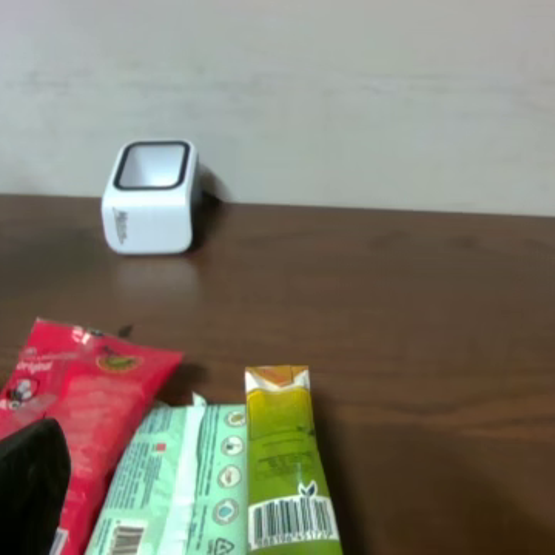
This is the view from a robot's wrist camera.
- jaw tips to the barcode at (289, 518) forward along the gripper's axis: 0.07 meters
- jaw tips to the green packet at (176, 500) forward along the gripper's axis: 0.11 meters
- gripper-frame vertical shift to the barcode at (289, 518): Down 0.10 meters
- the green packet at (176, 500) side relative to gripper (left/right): Left
